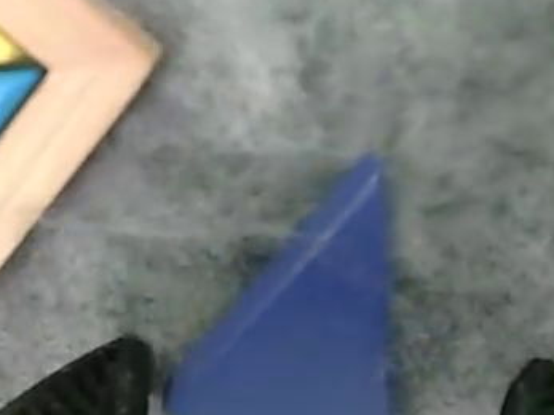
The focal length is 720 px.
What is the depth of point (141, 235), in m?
0.113
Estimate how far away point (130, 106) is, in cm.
10.3
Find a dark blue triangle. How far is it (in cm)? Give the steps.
Pixel: (284, 380)
Opposite edges: (192, 350), (388, 344)
Size in the image = √((388 - 192)² + (350 - 344)²) = 196 px
Physical size ≈ 3.2 cm
Distance from the camera = focal length × physical size / size in the image = 720 × 3.2 / 196 = 11.8 cm
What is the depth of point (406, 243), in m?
0.112
